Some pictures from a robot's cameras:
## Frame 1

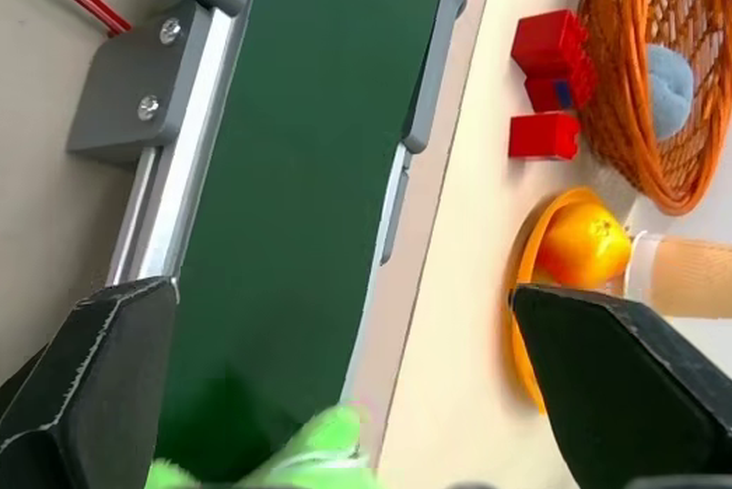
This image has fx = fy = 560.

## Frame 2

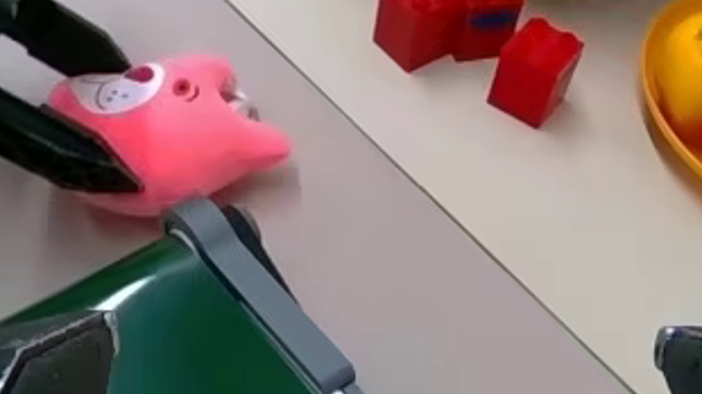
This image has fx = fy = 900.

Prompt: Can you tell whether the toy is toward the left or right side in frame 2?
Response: right

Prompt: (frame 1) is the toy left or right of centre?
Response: right

